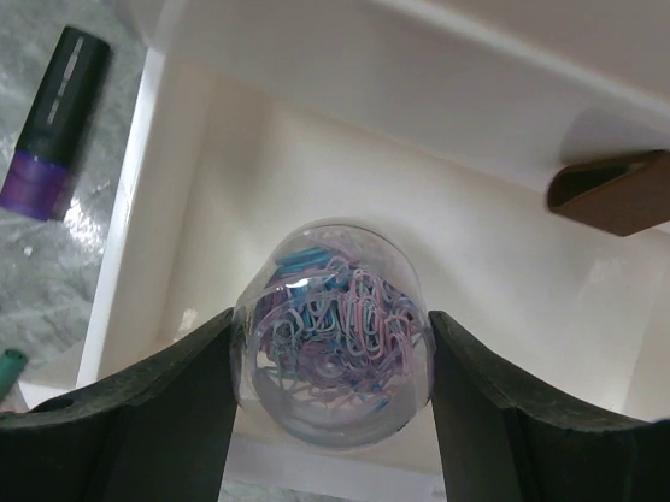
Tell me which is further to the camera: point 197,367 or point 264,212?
point 264,212

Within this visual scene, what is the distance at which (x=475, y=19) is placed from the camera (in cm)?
6.7

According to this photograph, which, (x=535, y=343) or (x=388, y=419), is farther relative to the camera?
(x=535, y=343)

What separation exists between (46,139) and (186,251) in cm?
12.2

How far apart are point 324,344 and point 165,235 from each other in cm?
9.1

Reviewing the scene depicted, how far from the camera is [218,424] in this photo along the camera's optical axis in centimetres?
10.5

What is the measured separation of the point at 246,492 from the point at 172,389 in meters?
0.25

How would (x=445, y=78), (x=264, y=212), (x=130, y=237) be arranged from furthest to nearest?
1. (x=264, y=212)
2. (x=130, y=237)
3. (x=445, y=78)

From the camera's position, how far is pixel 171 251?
0.630 feet

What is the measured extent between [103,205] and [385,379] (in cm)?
22.5

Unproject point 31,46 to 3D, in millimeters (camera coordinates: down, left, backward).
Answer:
(-113, 167, -267)

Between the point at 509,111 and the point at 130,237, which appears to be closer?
the point at 509,111

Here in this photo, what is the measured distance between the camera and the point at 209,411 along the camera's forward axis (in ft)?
0.32

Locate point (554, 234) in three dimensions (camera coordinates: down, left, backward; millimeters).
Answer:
(-8, -103, -217)

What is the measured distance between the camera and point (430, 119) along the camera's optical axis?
0.362 ft

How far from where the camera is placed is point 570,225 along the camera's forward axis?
21.8 centimetres

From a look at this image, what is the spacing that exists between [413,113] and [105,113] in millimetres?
225

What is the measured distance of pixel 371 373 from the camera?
0.381 ft

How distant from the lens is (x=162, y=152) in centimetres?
14.8

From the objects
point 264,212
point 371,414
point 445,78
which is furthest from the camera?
point 264,212

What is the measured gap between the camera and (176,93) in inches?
5.81

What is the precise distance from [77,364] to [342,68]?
26.1cm

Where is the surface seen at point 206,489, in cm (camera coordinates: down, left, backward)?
(4.8, 2.6, -9.5)
